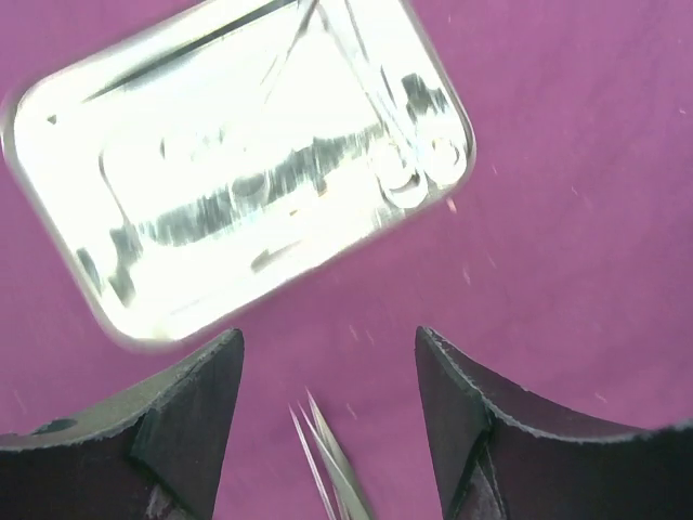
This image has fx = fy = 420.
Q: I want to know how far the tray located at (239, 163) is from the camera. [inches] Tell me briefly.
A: The z-distance from the camera to the tray located at (239, 163) is 10.0 inches.
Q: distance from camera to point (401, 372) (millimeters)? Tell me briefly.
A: The z-distance from the camera to point (401, 372) is 264 millimeters.
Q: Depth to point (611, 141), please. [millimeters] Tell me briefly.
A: In camera coordinates, point (611, 141) has a depth of 272 millimeters.
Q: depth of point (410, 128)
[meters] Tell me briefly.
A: The estimated depth of point (410, 128) from the camera is 0.262 meters.
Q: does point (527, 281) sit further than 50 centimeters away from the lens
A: No
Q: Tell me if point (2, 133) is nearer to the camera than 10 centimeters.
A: No
